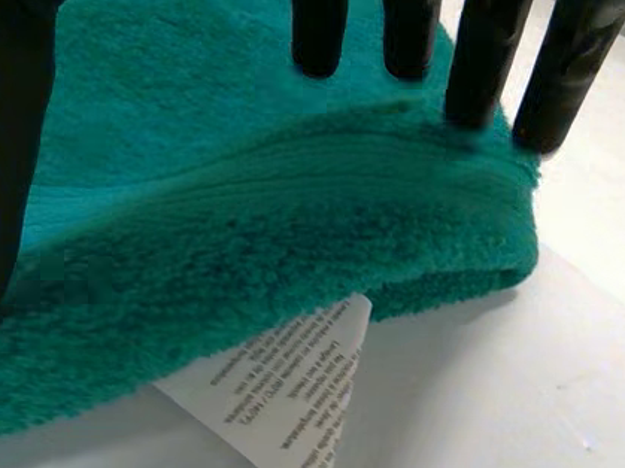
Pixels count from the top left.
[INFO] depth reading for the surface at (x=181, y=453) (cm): 11.9
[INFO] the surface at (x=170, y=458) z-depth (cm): 11.8
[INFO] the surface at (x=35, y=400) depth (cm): 11.6
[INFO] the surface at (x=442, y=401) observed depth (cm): 14.5
